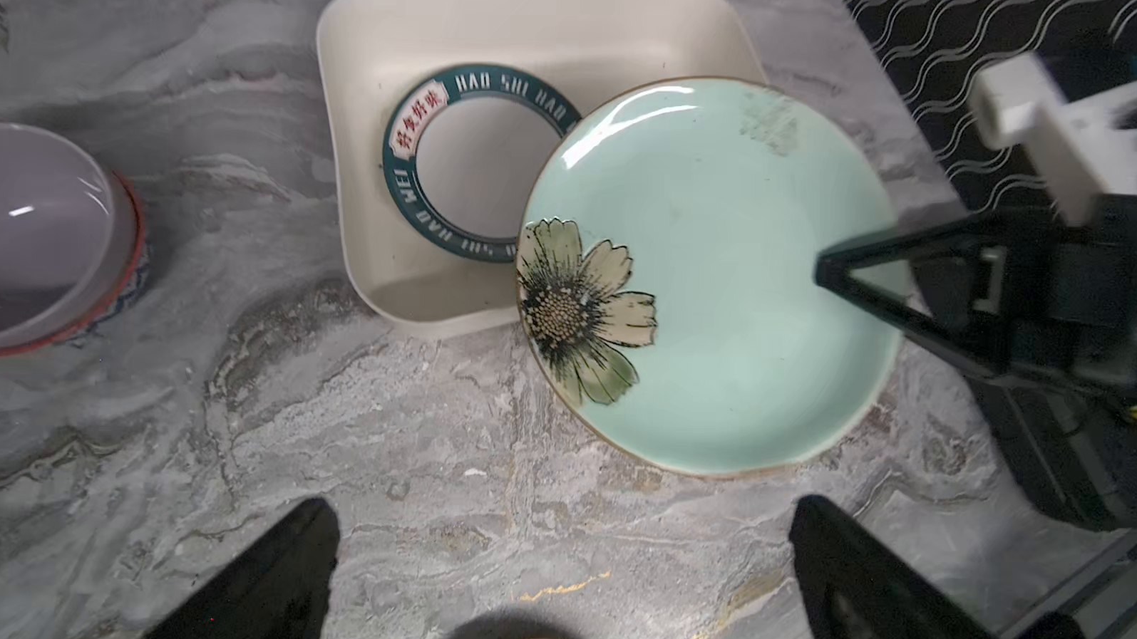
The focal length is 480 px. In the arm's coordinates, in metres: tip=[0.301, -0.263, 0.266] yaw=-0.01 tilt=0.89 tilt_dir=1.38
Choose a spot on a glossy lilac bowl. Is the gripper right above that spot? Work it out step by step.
Glossy lilac bowl: at (16, 221)
Going straight down, the gripper lands at: (483, 493)
Error right in the image ≈ -0.289 m
Error up in the image ≈ 0.145 m
Image right, in the arm's axes = (cos(yaw), sin(yaw)) = (cos(-0.01), sin(-0.01)) = (1.000, -0.010)
Image up, in the arm's axes = (-sin(yaw), cos(yaw)) = (0.010, 1.000)
Move = error right × image right + error up × image up = -0.289 × (1.000, -0.010) + 0.145 × (0.010, 1.000) = (-0.288, 0.148) m
Target = tip + move = (0.301, -0.263) + (-0.288, 0.148) = (0.013, -0.115) m
Distance to move = √((-0.288)² + 0.148²) = 0.324 m
Lined up (within 0.02 m)? 0.324 ≥ 0.02, so no
